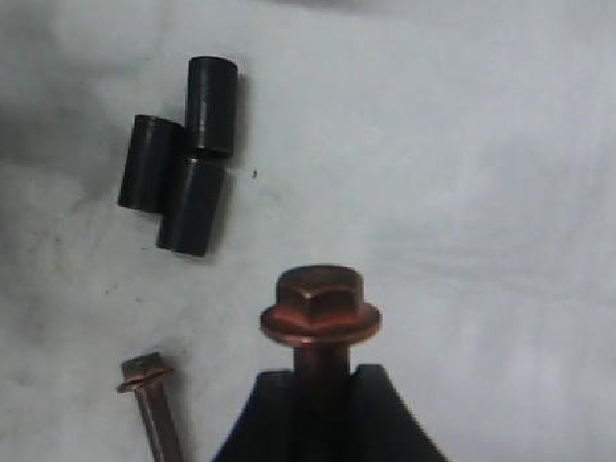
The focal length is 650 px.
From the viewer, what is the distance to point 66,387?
24.6 centimetres

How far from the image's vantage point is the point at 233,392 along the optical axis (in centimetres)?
23.9

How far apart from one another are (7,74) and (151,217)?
0.081 metres

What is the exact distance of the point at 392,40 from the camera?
241 mm

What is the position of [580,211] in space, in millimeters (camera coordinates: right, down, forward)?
(96, -7, 229)

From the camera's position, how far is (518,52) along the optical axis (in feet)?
0.774

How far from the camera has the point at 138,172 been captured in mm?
234

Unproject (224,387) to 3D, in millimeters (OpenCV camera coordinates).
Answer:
(-30, 57, 239)

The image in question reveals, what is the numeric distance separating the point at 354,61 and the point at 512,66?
57 millimetres

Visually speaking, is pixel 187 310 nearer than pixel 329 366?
No

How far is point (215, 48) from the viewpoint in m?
0.249

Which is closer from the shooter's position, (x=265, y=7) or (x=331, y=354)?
(x=331, y=354)

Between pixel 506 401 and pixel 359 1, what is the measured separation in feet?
0.506

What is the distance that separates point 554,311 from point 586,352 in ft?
0.056

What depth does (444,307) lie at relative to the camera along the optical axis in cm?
23.2

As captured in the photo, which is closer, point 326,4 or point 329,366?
point 329,366

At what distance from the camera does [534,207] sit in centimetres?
23.1

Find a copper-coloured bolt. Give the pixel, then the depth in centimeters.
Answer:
(319,318), 9.9 centimeters
